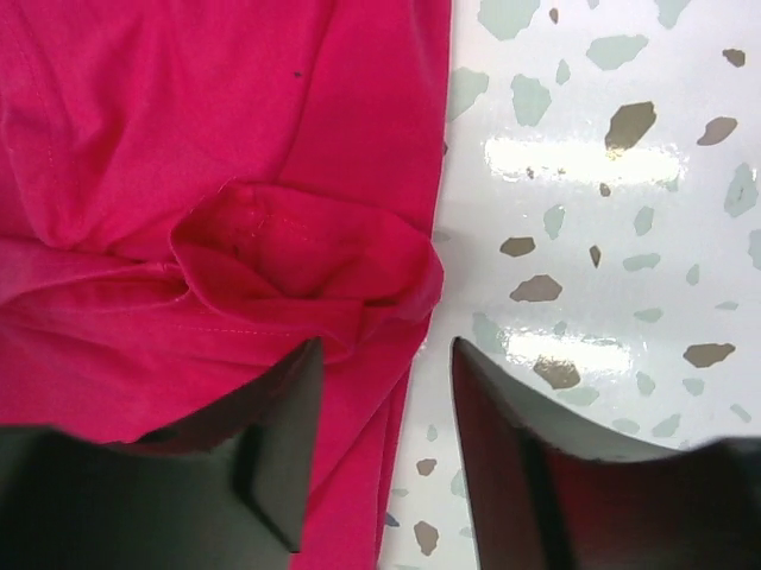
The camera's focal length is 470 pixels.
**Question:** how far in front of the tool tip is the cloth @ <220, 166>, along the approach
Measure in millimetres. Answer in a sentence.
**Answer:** Along where the gripper points, the separation between its tips and the cloth @ <220, 166> is 68 millimetres.

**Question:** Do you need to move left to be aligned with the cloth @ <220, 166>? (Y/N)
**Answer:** Y

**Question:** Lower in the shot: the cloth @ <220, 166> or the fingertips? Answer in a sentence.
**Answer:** The fingertips are lower in the shot.

